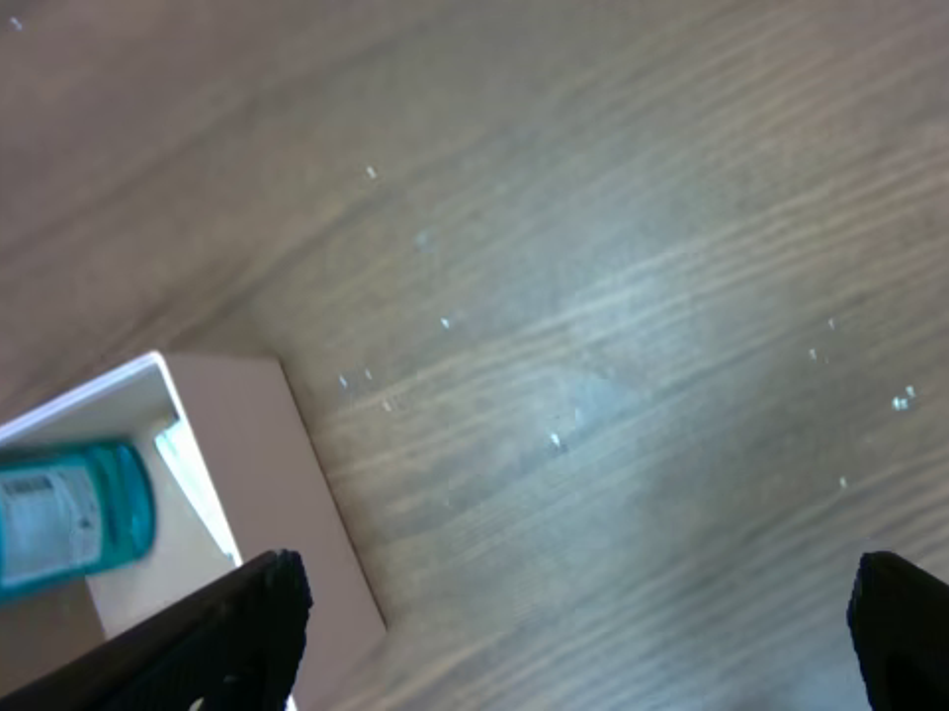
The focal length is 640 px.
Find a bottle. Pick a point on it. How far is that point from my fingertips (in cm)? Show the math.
Where the fingertips would meet: at (568, 588), depth ≈ 9.5 cm
Bottle: at (50, 510), depth ≈ 34.9 cm
Forward = object depth - fingertip depth = 34.9 - 9.5 = 25.4 cm
Right of the fingertips ≈ -28.5 cm
Down from the fingertips ≈ 5.2 cm
Distance = √(forward² + right² + down²) = √(25.4² + (-28.5)² + 5.2²) = 38.5 cm
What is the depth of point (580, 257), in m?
0.387
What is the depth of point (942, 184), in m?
0.359
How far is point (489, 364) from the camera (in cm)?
39.2
